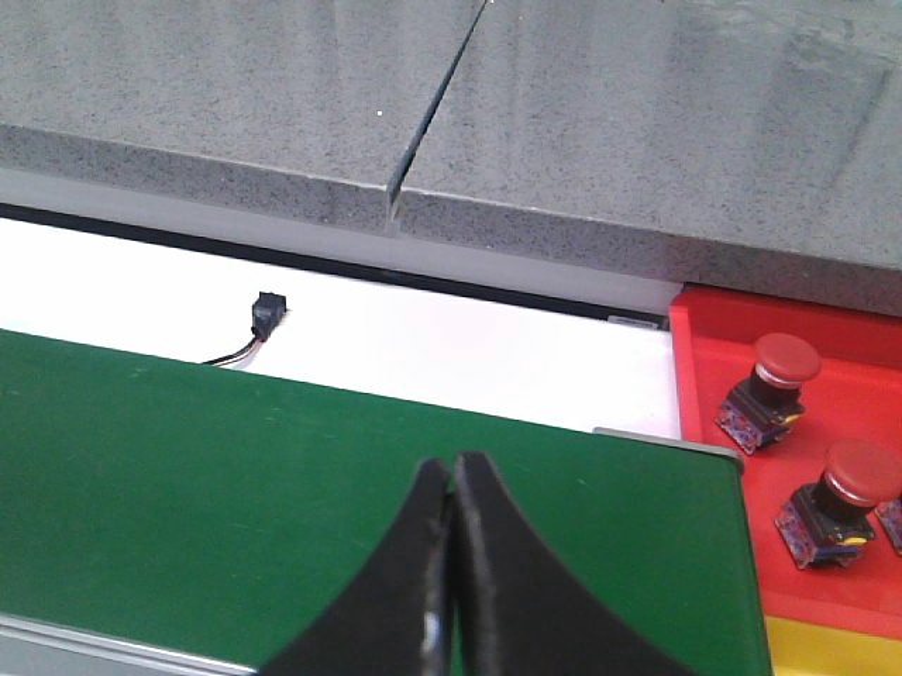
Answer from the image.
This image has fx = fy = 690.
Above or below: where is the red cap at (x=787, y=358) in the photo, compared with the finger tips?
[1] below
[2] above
2

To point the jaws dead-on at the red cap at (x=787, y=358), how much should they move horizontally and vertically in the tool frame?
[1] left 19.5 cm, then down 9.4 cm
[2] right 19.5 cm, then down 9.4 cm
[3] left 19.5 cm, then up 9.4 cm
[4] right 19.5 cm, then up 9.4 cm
2

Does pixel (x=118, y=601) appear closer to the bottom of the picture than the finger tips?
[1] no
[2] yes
2

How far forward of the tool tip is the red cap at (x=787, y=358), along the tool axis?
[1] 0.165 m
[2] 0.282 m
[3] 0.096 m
2

